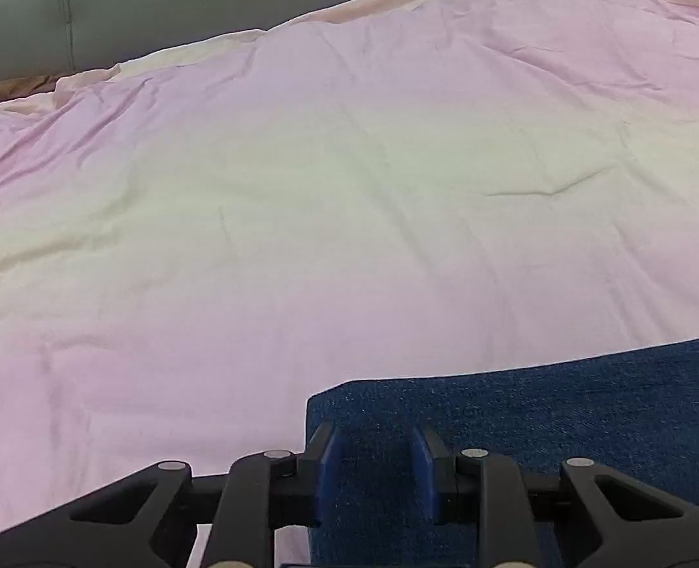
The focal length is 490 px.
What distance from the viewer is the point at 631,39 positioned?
22.16 inches

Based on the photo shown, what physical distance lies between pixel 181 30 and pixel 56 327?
2.300 feet

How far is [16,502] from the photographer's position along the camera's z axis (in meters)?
0.208

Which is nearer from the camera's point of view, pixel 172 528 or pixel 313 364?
pixel 172 528

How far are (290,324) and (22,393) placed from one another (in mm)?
187

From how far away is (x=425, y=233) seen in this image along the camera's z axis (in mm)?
345

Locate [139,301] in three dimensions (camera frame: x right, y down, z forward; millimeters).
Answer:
(-143, 10, 309)

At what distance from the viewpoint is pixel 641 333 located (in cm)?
27.1

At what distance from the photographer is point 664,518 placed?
6.7cm

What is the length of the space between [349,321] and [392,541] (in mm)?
163

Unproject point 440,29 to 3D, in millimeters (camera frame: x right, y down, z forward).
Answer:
(124, -366, 618)

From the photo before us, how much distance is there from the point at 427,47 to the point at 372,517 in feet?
1.949

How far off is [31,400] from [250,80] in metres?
0.432

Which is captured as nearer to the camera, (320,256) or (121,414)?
(121,414)

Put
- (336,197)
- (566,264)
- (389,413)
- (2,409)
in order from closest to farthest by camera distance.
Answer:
(389,413), (2,409), (566,264), (336,197)

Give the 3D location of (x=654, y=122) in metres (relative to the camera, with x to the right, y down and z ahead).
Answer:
(0.350, -0.195, 0.461)

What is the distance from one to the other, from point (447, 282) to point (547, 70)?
402 millimetres

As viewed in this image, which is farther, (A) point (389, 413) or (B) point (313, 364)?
(B) point (313, 364)

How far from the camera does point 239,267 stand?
327mm

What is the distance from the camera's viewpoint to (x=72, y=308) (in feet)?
1.008

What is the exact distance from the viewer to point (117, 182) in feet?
1.338

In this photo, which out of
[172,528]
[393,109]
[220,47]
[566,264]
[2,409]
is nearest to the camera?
[172,528]

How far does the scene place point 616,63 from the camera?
1.769 feet
